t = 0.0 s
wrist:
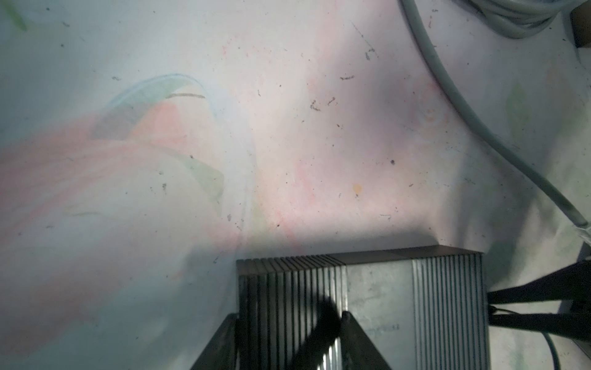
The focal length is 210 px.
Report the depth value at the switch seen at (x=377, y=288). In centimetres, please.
9.7 centimetres
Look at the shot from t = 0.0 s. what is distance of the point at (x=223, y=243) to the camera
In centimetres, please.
10.9 centimetres
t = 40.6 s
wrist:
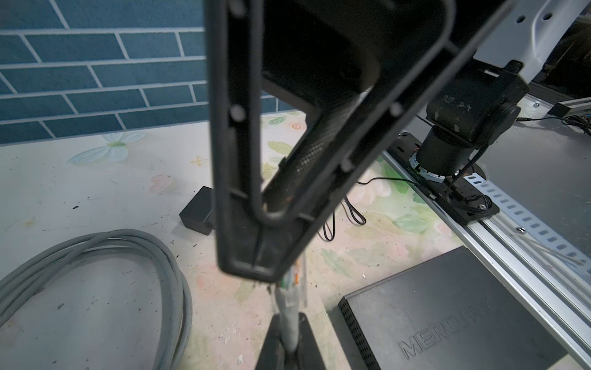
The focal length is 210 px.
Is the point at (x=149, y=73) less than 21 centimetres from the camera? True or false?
false
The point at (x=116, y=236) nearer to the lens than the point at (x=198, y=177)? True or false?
true
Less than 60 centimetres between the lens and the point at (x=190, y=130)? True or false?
true
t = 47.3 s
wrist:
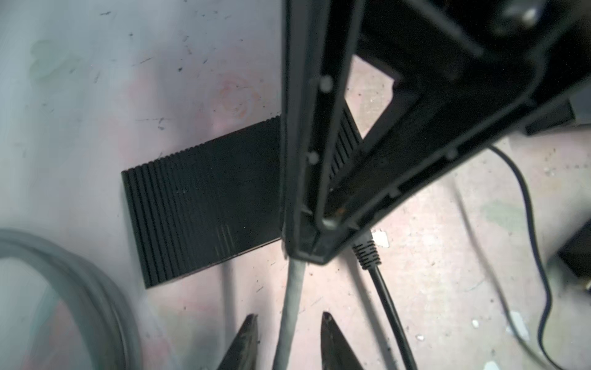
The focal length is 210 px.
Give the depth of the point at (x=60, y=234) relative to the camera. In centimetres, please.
14.5 centimetres
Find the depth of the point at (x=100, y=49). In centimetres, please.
17.0 centimetres
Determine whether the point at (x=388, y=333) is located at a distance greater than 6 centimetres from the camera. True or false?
true
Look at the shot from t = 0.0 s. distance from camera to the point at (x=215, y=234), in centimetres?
10.9 centimetres
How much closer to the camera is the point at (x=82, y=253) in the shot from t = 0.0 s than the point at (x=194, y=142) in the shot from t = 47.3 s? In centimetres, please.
6.2 centimetres
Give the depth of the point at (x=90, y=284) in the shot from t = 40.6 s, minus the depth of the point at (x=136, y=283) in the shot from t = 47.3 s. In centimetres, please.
7.4 centimetres
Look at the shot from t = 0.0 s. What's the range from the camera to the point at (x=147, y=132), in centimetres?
10.3 centimetres
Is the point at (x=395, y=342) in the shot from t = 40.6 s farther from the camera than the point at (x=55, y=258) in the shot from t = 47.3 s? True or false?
true
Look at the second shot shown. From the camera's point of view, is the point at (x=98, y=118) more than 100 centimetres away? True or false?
false
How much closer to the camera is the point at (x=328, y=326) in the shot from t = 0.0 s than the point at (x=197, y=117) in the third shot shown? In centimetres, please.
6.9 centimetres
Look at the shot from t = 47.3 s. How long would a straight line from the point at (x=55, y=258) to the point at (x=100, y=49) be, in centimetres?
15.5 centimetres
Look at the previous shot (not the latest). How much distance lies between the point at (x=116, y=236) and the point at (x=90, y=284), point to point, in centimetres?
4.8 centimetres
